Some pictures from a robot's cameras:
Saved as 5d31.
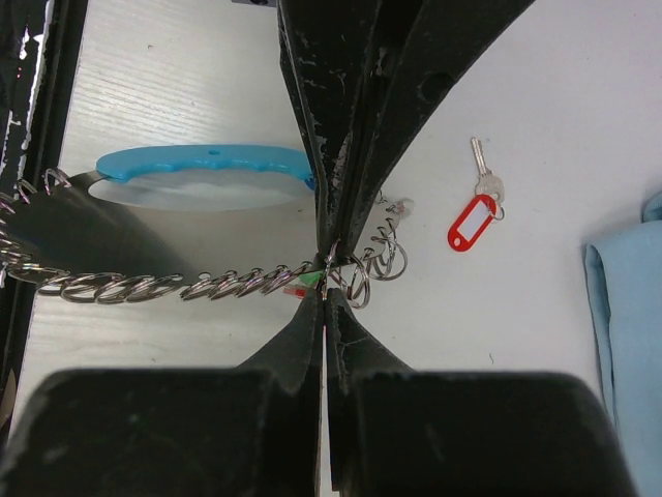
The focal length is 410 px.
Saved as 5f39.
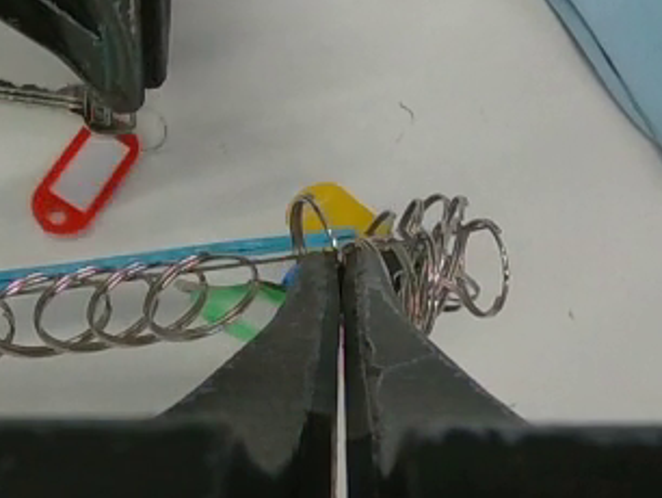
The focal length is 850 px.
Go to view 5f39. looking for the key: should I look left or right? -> Left.
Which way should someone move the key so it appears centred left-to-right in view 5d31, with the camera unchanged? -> Left.
